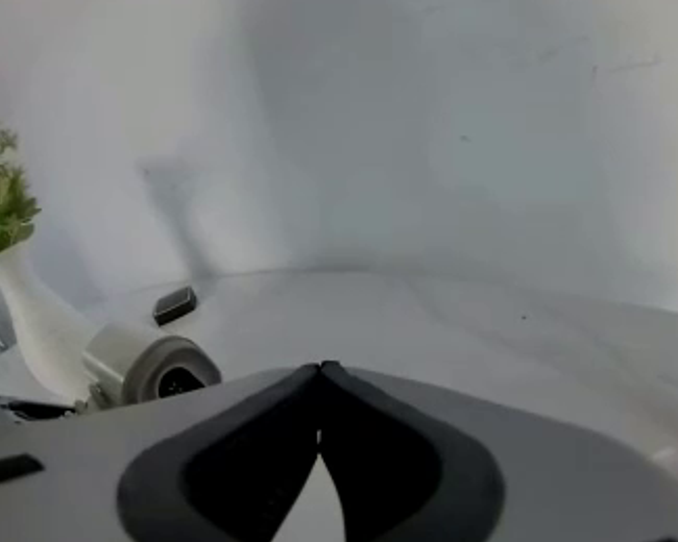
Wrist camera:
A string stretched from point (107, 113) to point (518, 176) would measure 65.9 cm.
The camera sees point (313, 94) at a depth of 33.5 cm.
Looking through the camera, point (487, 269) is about 39.1 cm away.
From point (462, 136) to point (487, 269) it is 17.4 cm.
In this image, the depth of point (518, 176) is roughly 32.0 cm.
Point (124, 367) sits 17.5 cm from the camera.
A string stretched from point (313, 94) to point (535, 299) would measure 32.3 cm.
